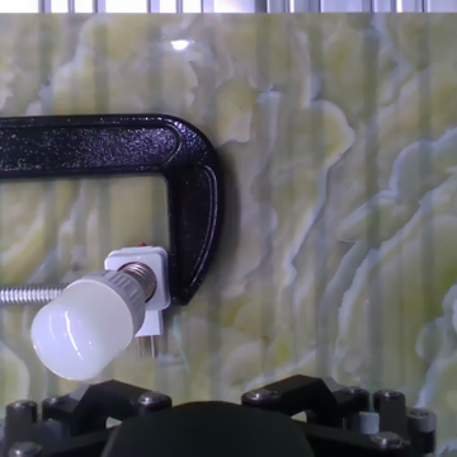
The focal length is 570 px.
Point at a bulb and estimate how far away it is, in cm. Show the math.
Position in the image: (88, 323)
Edge pixels: (45, 365), (132, 278)
Apparent size = √((132 - 45)² + (365 - 278)²) = 123 px
True size ≈ 6.8 cm
Depth = focal length × true size / apparent size = 570 × 6.8 / 123 = 31.5 cm
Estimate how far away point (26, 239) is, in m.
0.421
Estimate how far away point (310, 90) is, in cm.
42.5
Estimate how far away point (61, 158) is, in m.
0.409
